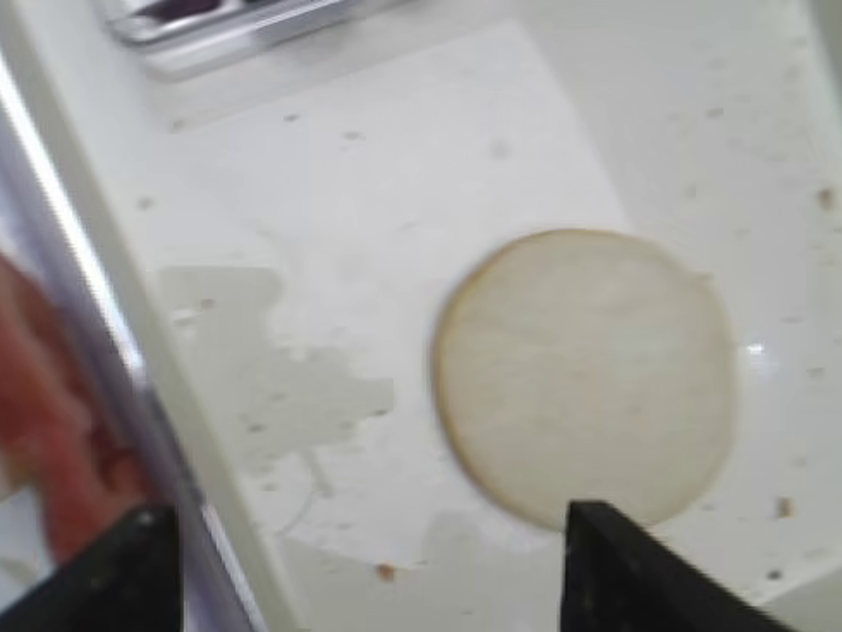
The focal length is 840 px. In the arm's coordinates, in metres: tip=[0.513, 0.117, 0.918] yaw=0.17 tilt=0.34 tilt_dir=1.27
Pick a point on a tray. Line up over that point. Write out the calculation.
Tray: at (287, 206)
Spot straight below the gripper: (296, 430)
Offset right in the picture ≈ -0.002 m
Offset up in the picture ≈ 0.067 m
Picture right, in the arm's axes = (cos(yaw), sin(yaw)) = (cos(0.17), sin(0.17)) = (0.986, 0.169)
Picture up, in the arm's axes = (-sin(yaw), cos(yaw)) = (-0.169, 0.986)
Move = offset right × picture right + offset up × picture up = -0.002 × (0.986, 0.169) + 0.067 × (-0.169, 0.986) = (-0.013, 0.066) m
New position = tip + move = (0.513, 0.117) + (-0.013, 0.066) = (0.500, 0.183) m
Length of the move = √((-0.013)² + 0.066²) = 0.067 m
Lined up before the move (within 0.02 m)? 0.067 ≥ 0.02, so no
